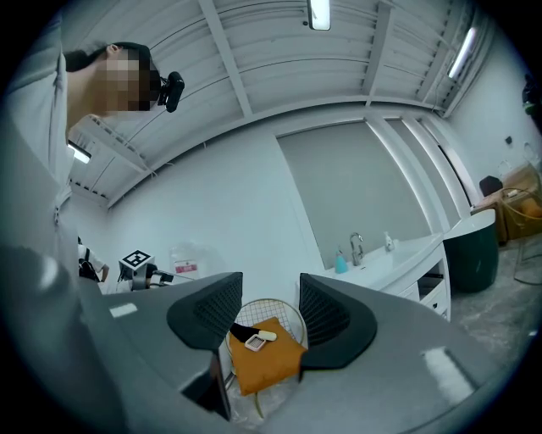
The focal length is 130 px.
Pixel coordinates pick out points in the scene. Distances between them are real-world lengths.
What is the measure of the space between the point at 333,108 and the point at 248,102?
1.236 metres

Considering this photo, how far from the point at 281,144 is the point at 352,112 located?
1230 millimetres

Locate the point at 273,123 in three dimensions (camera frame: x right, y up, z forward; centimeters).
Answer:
(2.8, 121.9, 151.7)

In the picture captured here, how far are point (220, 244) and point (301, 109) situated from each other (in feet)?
6.763

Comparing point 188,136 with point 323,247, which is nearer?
point 323,247

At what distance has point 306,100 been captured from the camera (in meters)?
1.308

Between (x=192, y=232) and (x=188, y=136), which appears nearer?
(x=192, y=232)

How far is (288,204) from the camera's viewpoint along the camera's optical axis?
45.14 inches

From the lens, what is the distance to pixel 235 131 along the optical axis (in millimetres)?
1593

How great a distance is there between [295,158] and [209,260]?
4.799 ft

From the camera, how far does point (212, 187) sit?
1344 mm

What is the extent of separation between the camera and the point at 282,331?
0.678 m

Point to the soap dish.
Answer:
(254, 342)

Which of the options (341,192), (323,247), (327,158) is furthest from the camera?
(327,158)

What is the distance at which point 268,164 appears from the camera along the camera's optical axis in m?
1.320

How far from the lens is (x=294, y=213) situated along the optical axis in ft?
3.656

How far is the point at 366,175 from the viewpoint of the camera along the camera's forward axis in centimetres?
126.7

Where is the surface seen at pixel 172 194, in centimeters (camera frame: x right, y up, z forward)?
(-132.9, 25.5, 144.6)
